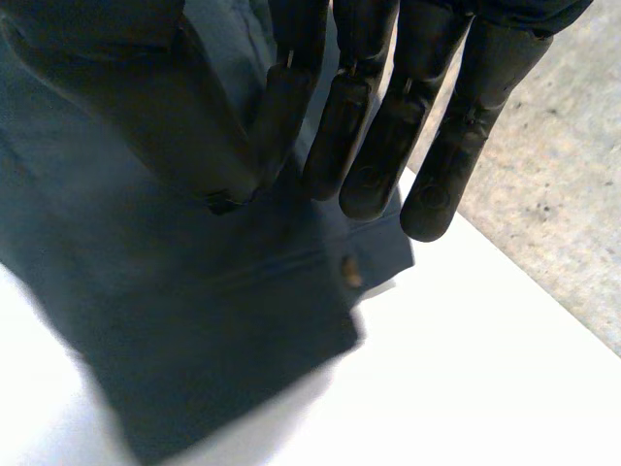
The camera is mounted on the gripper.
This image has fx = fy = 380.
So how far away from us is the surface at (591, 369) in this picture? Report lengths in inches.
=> Somewhere near 14.6in.
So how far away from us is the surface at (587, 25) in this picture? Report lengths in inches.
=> Somewhere near 17.0in.
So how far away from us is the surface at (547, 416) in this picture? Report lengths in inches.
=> Somewhere near 10.3in.
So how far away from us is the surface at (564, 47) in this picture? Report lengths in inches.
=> Somewhere near 17.5in.
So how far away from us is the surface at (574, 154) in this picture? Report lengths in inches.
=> Somewhere near 17.8in.
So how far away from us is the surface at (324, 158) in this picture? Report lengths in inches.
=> Somewhere near 5.1in.
